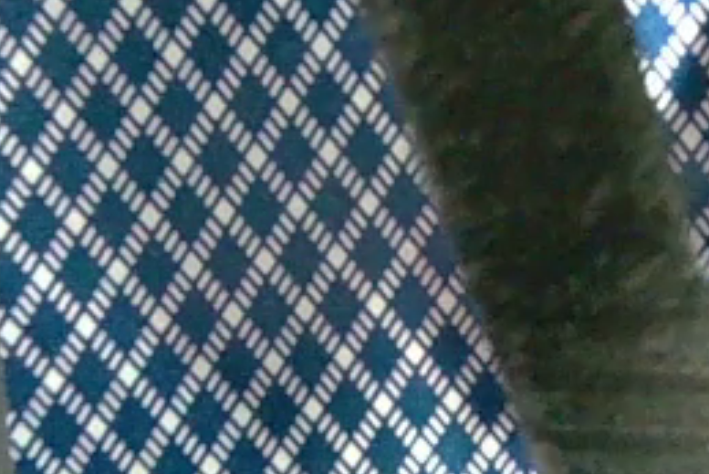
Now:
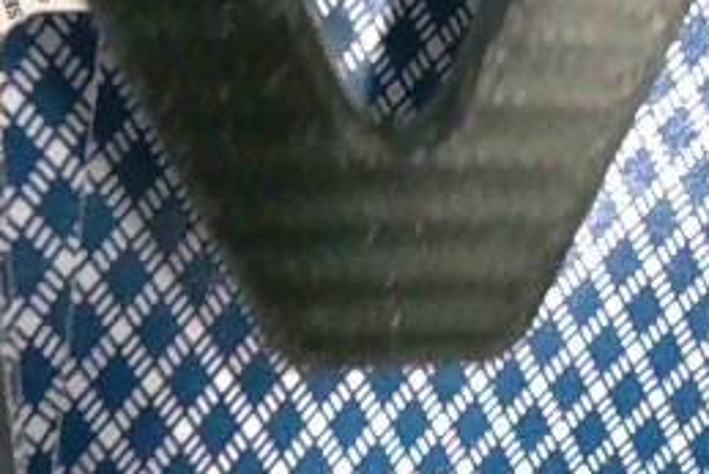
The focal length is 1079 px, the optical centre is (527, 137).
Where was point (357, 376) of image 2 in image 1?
moved
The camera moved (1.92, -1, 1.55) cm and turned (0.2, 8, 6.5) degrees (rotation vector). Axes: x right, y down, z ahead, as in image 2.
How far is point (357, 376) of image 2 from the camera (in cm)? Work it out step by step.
Match in image 1: it moved, so can't triangulate
Estimated depth ≈ 6.4 cm
